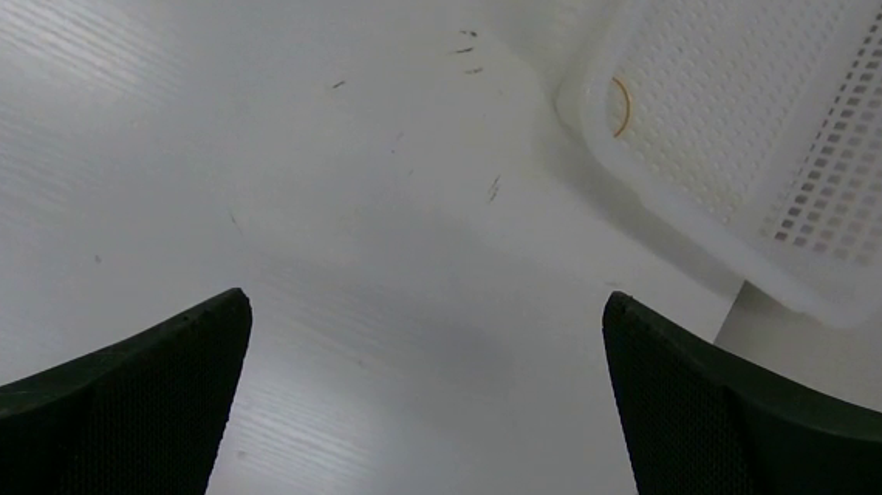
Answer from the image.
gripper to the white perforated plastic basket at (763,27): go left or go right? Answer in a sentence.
To grasp the white perforated plastic basket at (763,27), the jaws have to slide right.

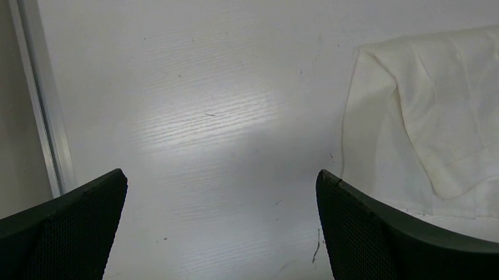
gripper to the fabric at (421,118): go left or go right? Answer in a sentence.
To grasp the fabric at (421,118), the jaws have to slide right.

